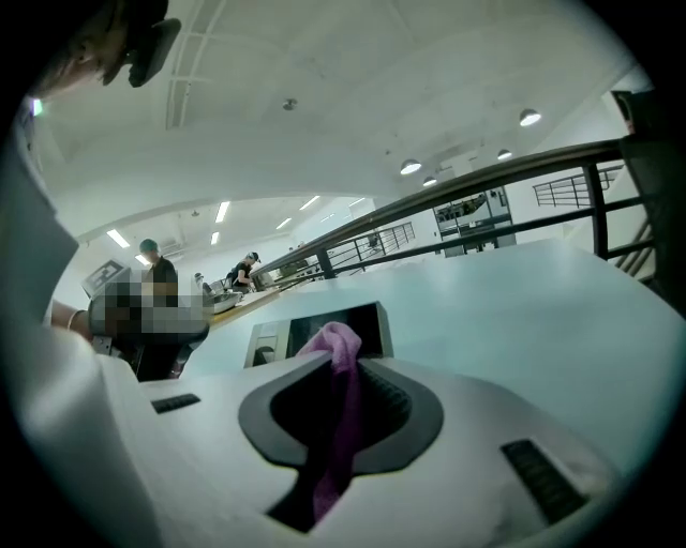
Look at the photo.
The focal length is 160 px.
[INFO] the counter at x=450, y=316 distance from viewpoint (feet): 0.8
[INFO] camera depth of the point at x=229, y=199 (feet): 6.4
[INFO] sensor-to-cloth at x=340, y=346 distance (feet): 0.3
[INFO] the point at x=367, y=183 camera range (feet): 13.9
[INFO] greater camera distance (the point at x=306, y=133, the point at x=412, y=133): point at x=412, y=133
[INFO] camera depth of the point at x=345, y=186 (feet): 11.9
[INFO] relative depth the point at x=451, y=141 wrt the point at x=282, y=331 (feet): 10.9
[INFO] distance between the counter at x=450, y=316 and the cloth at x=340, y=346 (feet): 0.7
